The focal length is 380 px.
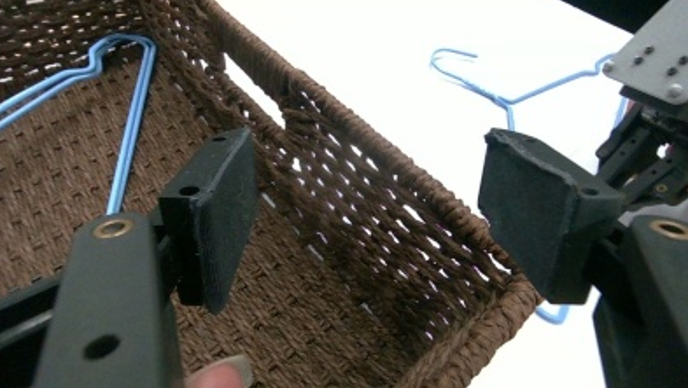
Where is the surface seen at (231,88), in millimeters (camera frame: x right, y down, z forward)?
(-77, -73, 260)

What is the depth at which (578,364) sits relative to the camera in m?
0.23

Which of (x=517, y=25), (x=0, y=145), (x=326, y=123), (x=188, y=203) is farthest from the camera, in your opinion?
(x=517, y=25)

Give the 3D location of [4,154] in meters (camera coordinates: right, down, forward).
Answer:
(-0.245, -0.028, 0.272)

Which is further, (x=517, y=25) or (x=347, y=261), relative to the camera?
(x=517, y=25)

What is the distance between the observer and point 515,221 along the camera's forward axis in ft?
0.32

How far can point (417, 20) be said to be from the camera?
467 millimetres

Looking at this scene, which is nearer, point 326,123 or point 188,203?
point 188,203

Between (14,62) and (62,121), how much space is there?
0.216 feet

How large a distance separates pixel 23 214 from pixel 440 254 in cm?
26.4

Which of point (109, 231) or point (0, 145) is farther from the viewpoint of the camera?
point (0, 145)

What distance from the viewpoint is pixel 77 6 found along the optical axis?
1.003ft

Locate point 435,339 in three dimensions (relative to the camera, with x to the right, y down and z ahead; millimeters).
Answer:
(46, 75, 194)

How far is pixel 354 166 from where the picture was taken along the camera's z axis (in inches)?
7.35

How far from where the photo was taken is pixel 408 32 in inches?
17.63

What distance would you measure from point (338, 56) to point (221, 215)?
351 mm

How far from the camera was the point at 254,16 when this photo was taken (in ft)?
1.40

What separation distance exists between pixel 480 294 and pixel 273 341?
0.12m

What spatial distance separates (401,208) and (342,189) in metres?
0.04

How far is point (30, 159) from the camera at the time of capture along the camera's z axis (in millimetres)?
271

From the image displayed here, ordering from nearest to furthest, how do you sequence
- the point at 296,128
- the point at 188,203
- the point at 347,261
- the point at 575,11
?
the point at 188,203 < the point at 296,128 < the point at 347,261 < the point at 575,11

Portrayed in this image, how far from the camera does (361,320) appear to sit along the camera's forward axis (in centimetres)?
23.1
